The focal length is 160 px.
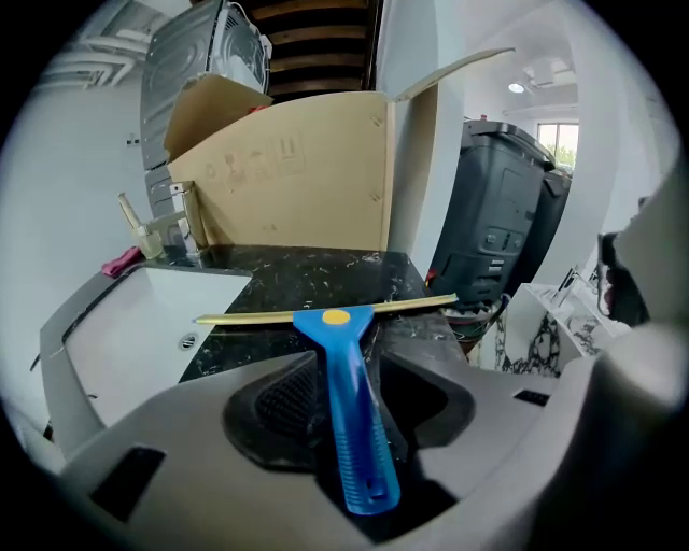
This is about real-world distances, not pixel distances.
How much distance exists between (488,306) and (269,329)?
112.3 cm

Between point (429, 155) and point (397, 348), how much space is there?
54.8 cm

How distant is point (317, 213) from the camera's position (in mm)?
293

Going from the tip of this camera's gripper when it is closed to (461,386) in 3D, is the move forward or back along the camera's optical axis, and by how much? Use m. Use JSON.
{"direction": "back", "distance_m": 0.065}

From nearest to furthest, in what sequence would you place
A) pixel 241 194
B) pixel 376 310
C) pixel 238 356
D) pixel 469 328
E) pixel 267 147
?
1. pixel 238 356
2. pixel 376 310
3. pixel 267 147
4. pixel 241 194
5. pixel 469 328

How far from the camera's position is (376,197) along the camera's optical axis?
0.26 m

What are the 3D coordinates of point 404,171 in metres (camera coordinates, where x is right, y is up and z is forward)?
(0.258, 0.446, 0.620)

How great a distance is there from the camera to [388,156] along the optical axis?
21.7 centimetres

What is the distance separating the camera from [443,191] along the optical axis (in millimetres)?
444

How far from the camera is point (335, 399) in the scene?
0.294ft

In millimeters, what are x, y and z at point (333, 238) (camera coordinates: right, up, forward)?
(-25, 72, 331)

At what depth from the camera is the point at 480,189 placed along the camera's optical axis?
0.51 m

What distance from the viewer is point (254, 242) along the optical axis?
1.159 feet

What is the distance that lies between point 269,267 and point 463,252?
0.78 m

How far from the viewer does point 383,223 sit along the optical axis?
304mm

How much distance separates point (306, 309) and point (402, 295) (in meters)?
0.14

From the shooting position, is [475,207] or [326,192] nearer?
[326,192]

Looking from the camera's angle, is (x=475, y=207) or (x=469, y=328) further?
(x=469, y=328)

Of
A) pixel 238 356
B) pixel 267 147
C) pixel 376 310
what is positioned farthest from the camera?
pixel 267 147

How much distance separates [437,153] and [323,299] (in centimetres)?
52.8

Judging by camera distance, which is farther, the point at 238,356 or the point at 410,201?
the point at 410,201

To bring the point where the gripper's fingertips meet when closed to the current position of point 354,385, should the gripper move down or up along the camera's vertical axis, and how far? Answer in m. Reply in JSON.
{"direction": "down", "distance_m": 0.021}

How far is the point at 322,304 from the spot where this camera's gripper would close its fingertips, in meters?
0.10

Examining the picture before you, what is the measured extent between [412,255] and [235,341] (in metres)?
0.59

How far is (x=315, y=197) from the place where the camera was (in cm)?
27.0

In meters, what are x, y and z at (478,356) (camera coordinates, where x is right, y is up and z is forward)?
(0.541, -0.340, 0.506)

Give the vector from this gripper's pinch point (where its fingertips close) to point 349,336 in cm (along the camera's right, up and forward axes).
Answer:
(-0.5, 0.4, 1.2)
